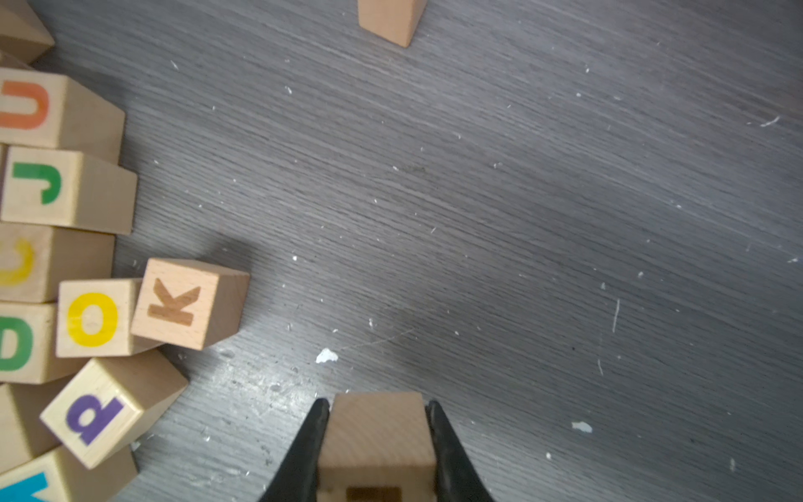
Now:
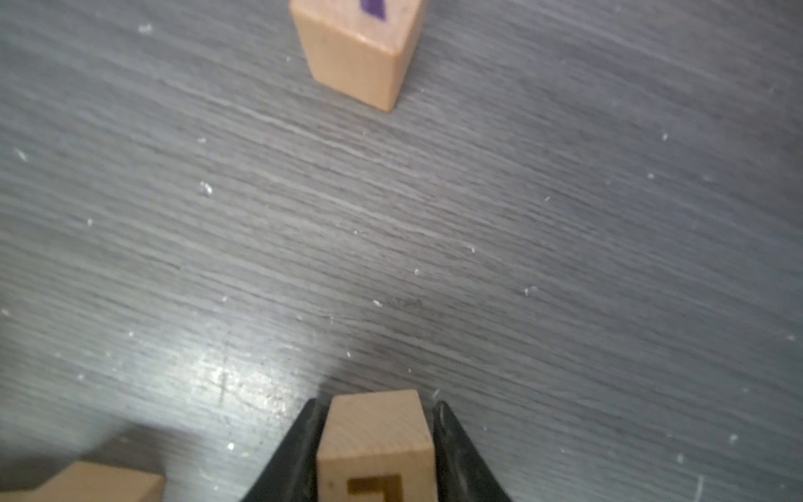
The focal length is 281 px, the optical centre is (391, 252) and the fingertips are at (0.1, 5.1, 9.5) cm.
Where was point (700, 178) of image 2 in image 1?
[612, 98]
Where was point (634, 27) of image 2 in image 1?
[565, 2]
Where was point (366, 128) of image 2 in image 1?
[392, 57]
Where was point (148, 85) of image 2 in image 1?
[255, 26]
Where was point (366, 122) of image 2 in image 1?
[392, 53]
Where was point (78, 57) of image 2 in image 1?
[214, 8]
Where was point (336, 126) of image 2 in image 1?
[372, 55]
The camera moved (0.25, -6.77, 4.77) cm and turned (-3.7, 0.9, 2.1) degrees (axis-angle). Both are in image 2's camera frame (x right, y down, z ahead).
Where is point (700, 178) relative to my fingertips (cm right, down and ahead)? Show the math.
Same point in image 1: (612, 98)
Lens distortion: small, but non-square pixels can throw off triangulation
Estimated depth ≈ 10.1 cm
Right of the camera ≈ 11.2 cm
Down from the camera ≈ -2.5 cm
From the fingertips = (right, down, depth) - fingertips = (11.2, -2.5, 10.1) - (0.1, 5.1, 9.5) = (11.1, -7.6, 0.6) cm
Between the fingers? no
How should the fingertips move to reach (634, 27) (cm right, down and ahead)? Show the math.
Same point in image 1: (565, 2)
Lens distortion: small
Without the rotation = (565, 2) rotated by (3.7, -0.9, -2.1) degrees = (560, -36)
Parallax in x = 560 - 634 = -74 px
Pixels from centre = 560 - 391 = 169 px
Depth = (focal length × move right - pixels from centre × move ahead) / parallax = (281 × 0.25 - 169 × 4.77) / (-74) = (70.25 - 806.13) / (-74) = -735.88 / (-74) = 9.9 cm
Right of the camera ≈ 8.7 cm
Down from the camera ≈ -7.4 cm
From the fingertips = (right, down, depth) - fingertips = (8.7, -7.4, 9.9) - (0.1, 5.1, 9.5) = (8.6, -12.5, 0.4) cm
Between the fingers? no
